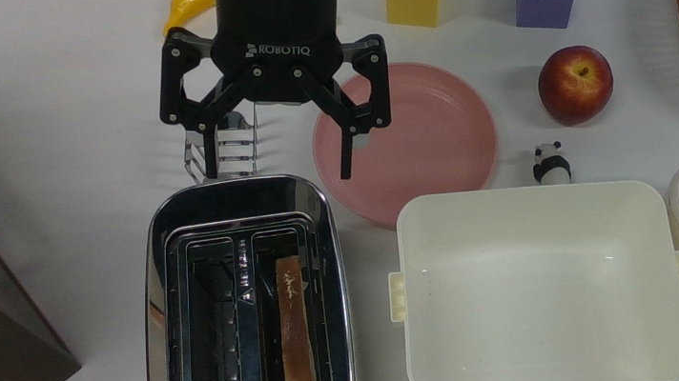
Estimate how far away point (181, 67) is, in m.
0.54
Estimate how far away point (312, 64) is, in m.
0.55
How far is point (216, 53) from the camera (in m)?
0.54
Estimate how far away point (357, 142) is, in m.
0.59
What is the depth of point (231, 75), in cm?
54.7
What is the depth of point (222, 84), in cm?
56.9
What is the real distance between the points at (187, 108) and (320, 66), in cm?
9.5
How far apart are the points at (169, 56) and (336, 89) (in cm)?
10.9
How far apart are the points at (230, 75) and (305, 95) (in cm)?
5.0
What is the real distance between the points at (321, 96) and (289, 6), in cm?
7.6
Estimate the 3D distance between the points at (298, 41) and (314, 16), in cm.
1.8
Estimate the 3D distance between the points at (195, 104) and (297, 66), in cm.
8.2
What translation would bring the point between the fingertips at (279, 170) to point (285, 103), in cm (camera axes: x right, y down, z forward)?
1.1, -4.4, -3.9
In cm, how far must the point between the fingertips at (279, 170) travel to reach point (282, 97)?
6.7
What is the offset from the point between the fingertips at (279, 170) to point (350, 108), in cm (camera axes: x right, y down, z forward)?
5.2, -4.4, -1.4
